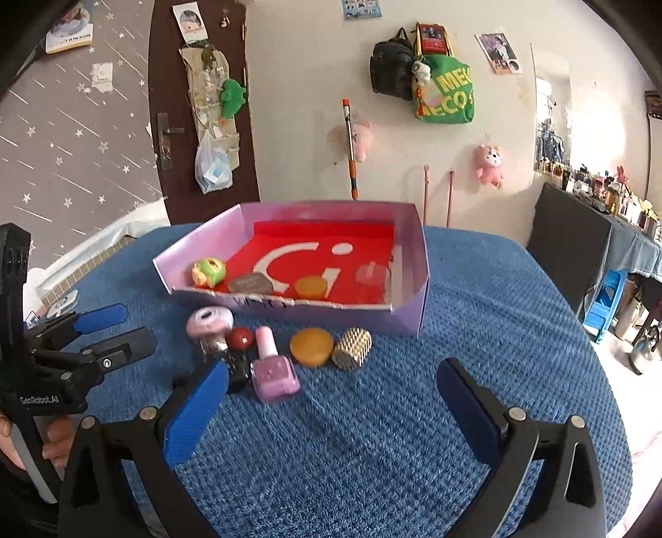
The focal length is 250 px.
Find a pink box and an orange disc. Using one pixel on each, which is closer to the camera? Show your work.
Pink box: pixel (219, 238), depth ≈ 38.9 cm
Orange disc: pixel (311, 346), depth ≈ 21.0 cm
Depths: 21.0 < 38.9
Answer: orange disc
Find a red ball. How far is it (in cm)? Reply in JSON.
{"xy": [240, 339], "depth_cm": 21.9}
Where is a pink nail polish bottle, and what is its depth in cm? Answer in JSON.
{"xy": [274, 376], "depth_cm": 18.4}
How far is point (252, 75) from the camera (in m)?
1.11
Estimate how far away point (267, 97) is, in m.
1.20
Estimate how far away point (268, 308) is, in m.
0.25
